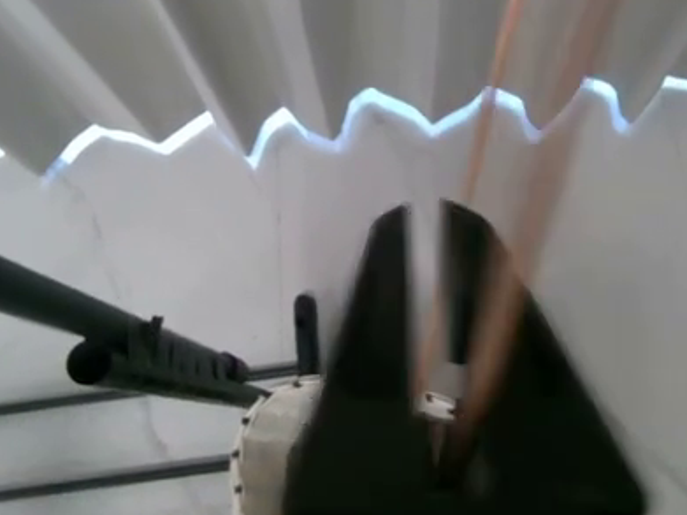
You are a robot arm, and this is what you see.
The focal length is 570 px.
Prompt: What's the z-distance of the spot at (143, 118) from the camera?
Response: 107.9 cm

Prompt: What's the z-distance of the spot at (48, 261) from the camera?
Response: 113.8 cm

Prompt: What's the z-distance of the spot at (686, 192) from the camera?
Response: 105.8 cm

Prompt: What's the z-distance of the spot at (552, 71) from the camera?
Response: 97.5 cm

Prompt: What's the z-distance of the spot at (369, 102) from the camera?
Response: 113.6 cm

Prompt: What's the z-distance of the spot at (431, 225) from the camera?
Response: 108.6 cm

